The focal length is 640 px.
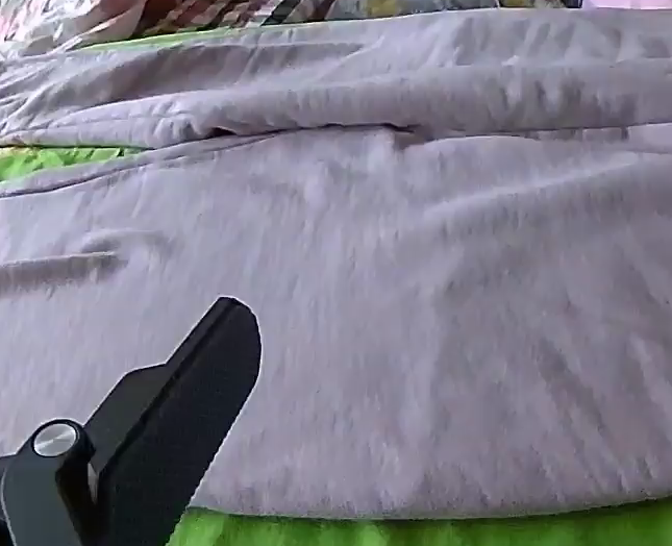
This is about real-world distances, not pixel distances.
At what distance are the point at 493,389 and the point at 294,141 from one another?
0.867ft

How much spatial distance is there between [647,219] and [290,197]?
8.88 inches

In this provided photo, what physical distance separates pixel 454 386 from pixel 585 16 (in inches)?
16.87

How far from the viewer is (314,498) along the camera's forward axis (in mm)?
261

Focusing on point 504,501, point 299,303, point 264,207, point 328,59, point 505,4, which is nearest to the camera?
point 504,501

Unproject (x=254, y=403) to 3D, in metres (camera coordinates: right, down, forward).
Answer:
(-0.041, 0.063, 0.306)

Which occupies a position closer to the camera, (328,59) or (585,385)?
(585,385)

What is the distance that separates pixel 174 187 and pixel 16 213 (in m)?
0.147

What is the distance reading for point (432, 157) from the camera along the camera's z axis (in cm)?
41.8

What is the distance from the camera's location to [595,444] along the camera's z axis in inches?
9.63

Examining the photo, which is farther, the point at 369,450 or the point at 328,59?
the point at 328,59

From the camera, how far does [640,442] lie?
23.8cm

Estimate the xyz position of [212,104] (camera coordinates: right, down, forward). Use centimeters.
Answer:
(-10.1, -12.5, 49.0)

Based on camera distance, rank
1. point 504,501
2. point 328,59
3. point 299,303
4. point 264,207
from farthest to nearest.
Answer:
point 328,59 → point 264,207 → point 299,303 → point 504,501

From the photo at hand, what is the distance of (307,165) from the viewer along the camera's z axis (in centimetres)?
44.9

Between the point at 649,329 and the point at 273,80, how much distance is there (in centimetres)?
41.0

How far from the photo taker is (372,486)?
25.8 centimetres

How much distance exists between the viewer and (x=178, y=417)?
0.089 m

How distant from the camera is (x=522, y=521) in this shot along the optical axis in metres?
0.237

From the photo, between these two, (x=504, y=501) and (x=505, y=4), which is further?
(x=505, y=4)

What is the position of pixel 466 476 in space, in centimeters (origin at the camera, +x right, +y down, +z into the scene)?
(4.8, 8.4, 25.1)

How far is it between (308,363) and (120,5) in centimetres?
118.1

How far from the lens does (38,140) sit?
1.852ft
